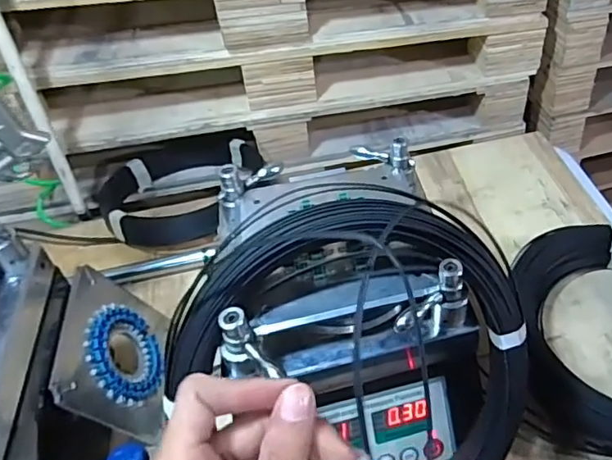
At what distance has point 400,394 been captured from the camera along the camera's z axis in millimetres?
506

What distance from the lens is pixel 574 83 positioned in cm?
105.0

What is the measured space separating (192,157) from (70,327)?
19.11 inches

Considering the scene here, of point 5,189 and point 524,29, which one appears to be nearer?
point 524,29

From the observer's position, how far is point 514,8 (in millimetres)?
927

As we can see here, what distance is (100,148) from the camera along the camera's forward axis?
1021 mm

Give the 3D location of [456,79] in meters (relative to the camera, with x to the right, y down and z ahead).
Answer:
(0.303, -0.304, 1.029)

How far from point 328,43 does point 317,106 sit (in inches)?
5.15

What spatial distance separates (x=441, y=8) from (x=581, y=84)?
367mm

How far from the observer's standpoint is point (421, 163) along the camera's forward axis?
97.9 centimetres

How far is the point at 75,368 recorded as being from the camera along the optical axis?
639 mm

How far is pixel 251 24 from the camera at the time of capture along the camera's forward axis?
888mm

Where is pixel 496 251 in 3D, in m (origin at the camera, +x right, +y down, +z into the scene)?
(0.172, 0.018, 0.471)

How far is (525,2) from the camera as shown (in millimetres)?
922

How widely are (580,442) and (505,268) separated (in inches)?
10.86

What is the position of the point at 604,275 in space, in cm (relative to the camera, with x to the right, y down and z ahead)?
(45.0, 6.9, 76.1)

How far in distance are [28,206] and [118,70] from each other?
1.052 ft

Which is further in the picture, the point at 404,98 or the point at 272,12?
the point at 404,98

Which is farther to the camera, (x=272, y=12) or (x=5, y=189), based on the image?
(x=5, y=189)

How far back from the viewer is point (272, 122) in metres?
1.025

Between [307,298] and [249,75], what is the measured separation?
585 millimetres
